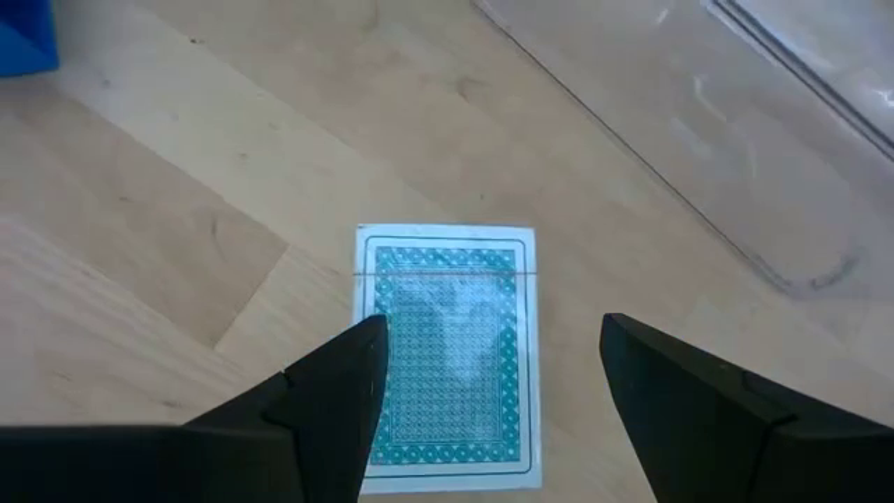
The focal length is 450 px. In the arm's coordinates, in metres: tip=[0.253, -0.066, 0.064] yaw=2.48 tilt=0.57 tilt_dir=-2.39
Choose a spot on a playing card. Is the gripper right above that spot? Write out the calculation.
Playing card: at (444, 274)
Going straight down, the gripper lands at: (460, 335)
Gap right in the picture: about -0.006 m
Gap up in the picture: about 0.023 m
Picture right, in the arm's axes = (cos(yaw), sin(yaw)) = (cos(2.48), sin(2.48)) = (-0.789, 0.614)
Picture up, in the arm's axes = (-sin(yaw), cos(yaw)) = (-0.614, -0.789)
Move = gap right * picture right + gap up * picture up = -0.006 * (-0.789, 0.614) + 0.023 * (-0.614, -0.789) = (-0.009, -0.022) m
Goal = tip + move = (0.253, -0.066) + (-0.009, -0.022) = (0.244, -0.088) m
Length of the move = sqrt((-0.009)^2 + (-0.022)^2) = 0.024 m
Lined up (within 0.02 m)? 0.024 >= 0.02, so no
